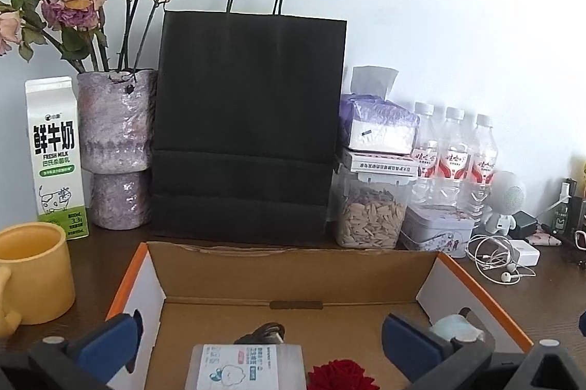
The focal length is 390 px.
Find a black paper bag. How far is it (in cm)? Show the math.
Pixel: (247, 125)
Endpoints: (156, 90), (338, 106)
Size in pixels = √((338 − 156)² + (106 − 90)²) = 183 px
Actual size ≈ 24.9 cm
Depth = focal length × actual size ÷ size in pixels = 390 × 24.9 ÷ 183 = 53.1 cm
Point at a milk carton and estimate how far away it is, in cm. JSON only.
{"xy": [56, 159], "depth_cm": 47.3}
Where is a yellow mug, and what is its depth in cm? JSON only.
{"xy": [28, 275], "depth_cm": 31.9}
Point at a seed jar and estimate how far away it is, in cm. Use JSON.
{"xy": [371, 213], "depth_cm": 54.9}
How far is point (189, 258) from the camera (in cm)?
38.9
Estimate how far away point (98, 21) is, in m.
0.414
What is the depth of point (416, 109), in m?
0.586
